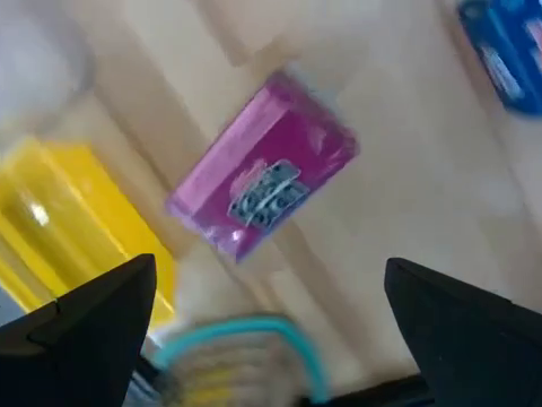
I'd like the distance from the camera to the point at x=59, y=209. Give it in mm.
Maybe 288 mm.

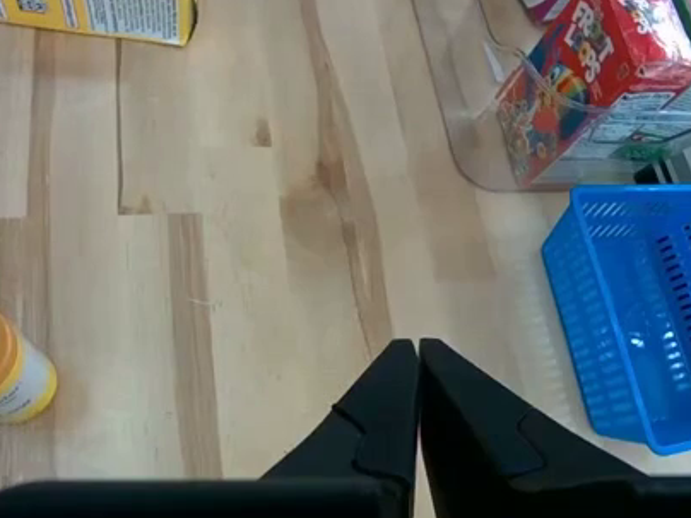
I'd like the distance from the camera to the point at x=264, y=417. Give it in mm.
Maybe 285 mm.

